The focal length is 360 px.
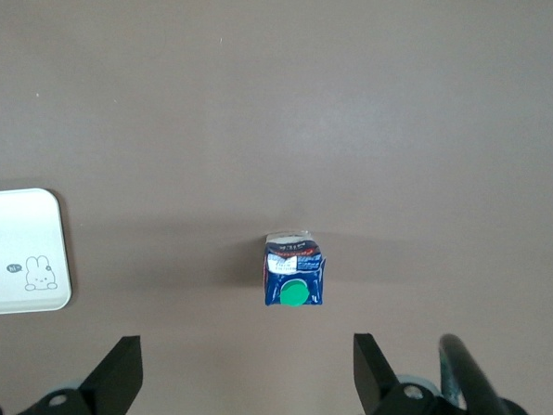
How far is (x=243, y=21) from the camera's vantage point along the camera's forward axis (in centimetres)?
58.0

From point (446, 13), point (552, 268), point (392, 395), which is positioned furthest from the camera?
point (552, 268)

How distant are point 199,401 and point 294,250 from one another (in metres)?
0.396

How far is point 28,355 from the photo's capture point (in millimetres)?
657

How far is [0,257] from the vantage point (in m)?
0.629

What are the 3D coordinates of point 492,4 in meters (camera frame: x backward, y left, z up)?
(-0.568, -0.340, 0.321)

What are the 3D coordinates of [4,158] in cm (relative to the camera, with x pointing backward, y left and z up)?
(-61.5, 47.6, 8.6)

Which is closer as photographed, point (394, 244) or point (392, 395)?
point (392, 395)

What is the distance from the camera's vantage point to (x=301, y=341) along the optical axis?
642 millimetres

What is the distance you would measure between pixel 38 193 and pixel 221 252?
0.335 metres

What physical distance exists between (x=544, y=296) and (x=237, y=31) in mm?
689

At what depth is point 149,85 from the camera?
23.44 inches

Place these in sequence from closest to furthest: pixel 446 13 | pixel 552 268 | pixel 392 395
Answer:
pixel 392 395 < pixel 446 13 < pixel 552 268

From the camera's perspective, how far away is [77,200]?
2.037 feet

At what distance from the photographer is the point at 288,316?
637 mm

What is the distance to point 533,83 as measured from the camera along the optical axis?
0.581 m

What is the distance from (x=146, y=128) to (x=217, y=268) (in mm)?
269

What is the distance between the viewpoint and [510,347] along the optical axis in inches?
24.97

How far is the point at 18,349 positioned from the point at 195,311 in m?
0.347

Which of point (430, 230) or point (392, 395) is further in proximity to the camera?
point (430, 230)

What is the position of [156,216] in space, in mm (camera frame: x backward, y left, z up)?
(-621, 209, -16)

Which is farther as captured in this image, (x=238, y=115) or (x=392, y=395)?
(x=238, y=115)

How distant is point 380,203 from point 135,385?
527mm
